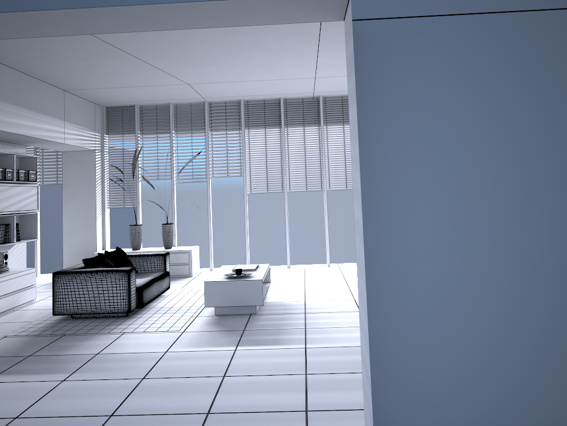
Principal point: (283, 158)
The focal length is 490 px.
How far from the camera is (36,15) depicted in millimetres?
2341

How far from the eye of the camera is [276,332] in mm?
4674

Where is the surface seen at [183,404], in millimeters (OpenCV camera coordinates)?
(-645, 1576, 3133)

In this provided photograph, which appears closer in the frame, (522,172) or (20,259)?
(522,172)

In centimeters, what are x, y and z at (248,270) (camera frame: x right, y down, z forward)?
(-43, 137, 600)

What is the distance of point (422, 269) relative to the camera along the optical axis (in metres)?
2.49

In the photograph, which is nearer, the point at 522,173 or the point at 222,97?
the point at 522,173

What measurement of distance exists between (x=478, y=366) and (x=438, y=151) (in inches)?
42.9

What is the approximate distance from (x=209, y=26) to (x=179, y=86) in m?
5.24

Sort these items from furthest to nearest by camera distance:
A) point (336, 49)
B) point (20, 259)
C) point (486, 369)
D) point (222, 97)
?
1. point (222, 97)
2. point (20, 259)
3. point (336, 49)
4. point (486, 369)

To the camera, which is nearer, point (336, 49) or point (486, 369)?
point (486, 369)

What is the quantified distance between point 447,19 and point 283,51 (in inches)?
141

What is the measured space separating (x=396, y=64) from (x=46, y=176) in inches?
325

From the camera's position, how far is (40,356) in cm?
422

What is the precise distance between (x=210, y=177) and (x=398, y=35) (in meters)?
6.63

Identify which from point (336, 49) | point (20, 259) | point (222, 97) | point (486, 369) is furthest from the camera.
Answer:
point (222, 97)

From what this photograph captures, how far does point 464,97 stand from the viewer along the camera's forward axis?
2535 millimetres

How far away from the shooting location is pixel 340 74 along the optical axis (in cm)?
726

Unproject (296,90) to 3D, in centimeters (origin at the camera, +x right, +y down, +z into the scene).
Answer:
(22, -116, 832)

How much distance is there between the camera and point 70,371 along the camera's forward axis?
3.82 metres

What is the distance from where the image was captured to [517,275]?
2463 mm

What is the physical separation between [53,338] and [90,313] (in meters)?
0.63

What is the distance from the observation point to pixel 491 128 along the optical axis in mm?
2519
